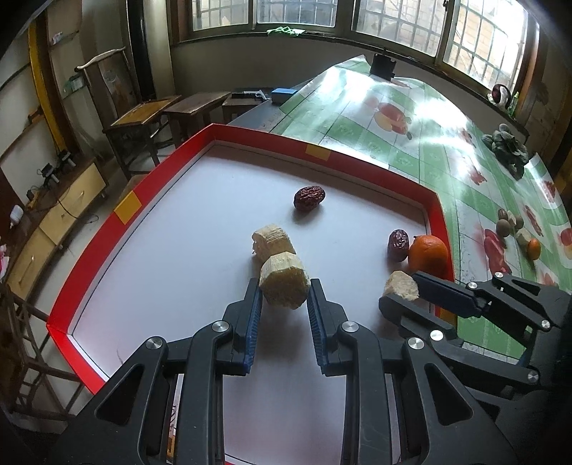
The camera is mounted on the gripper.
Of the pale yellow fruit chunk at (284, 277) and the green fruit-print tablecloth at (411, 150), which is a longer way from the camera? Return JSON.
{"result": "green fruit-print tablecloth"}
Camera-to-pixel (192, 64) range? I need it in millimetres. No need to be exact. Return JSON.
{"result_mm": 1254}
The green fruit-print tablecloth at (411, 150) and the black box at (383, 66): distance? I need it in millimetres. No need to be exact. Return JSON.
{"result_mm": 284}
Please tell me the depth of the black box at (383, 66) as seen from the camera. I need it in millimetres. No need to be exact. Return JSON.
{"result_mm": 376}
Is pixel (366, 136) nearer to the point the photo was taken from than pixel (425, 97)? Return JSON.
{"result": true}
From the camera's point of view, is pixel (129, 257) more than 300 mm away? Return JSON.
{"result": false}
